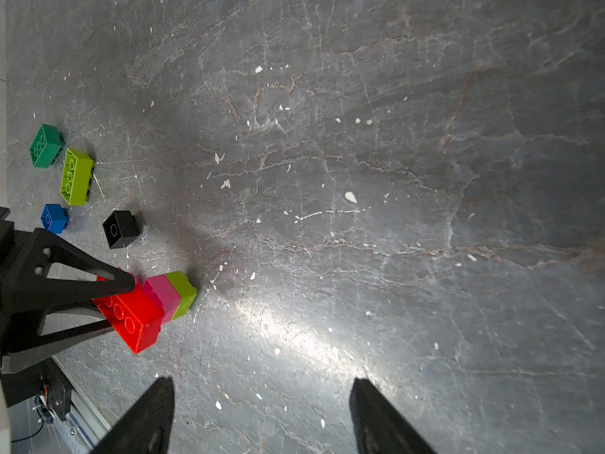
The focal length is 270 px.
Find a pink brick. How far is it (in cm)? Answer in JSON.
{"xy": [159, 291], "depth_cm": 24.0}
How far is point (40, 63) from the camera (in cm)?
43.0
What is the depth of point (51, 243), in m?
0.20
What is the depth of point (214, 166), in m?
0.25
